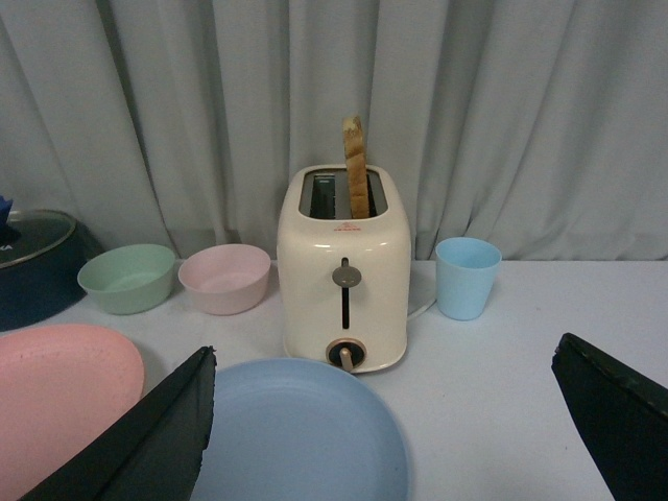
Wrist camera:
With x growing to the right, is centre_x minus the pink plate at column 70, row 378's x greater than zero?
yes
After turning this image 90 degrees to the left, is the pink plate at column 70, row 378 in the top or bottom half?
bottom
